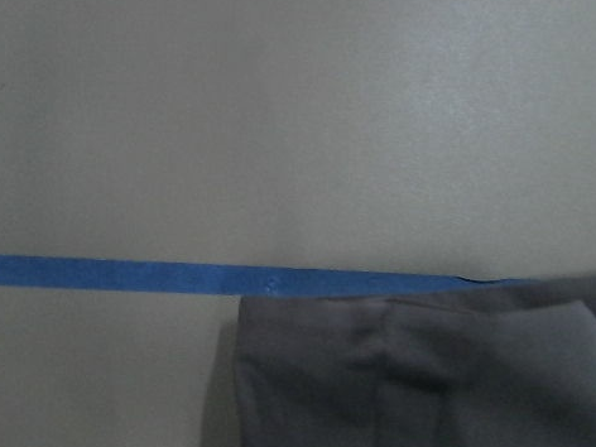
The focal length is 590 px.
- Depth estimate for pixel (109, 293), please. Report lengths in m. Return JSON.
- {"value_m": 0.193}
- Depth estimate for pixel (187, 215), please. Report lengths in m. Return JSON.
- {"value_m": 0.203}
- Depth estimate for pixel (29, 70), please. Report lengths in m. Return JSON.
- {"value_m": 0.211}
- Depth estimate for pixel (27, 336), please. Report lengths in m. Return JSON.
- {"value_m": 0.187}
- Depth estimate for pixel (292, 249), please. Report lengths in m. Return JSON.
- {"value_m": 0.203}
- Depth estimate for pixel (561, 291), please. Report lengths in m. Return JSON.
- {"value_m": 0.209}
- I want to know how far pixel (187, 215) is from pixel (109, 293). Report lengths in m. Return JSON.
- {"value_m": 0.036}
